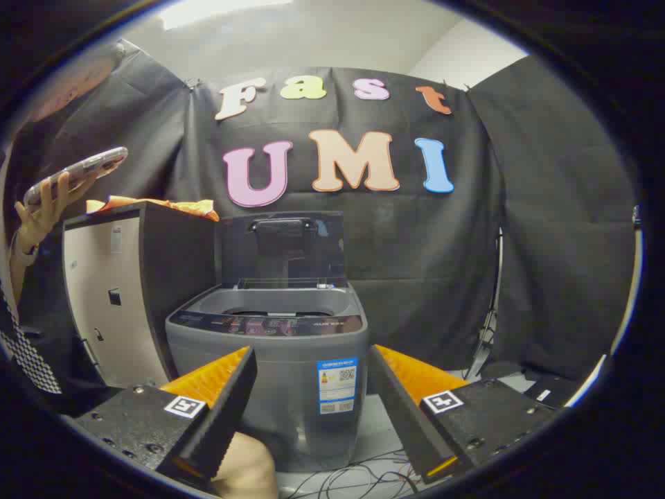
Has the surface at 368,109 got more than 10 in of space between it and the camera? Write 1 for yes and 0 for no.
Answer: 1
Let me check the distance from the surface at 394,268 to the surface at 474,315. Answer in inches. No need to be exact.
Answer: Approx. 21 in.
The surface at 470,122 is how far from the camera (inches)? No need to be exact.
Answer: Approx. 33 in.
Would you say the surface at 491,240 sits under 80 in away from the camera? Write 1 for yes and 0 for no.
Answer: 1
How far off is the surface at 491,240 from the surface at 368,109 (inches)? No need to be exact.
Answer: Approx. 35 in.
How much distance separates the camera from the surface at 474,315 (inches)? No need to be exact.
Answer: Approx. 35 in.
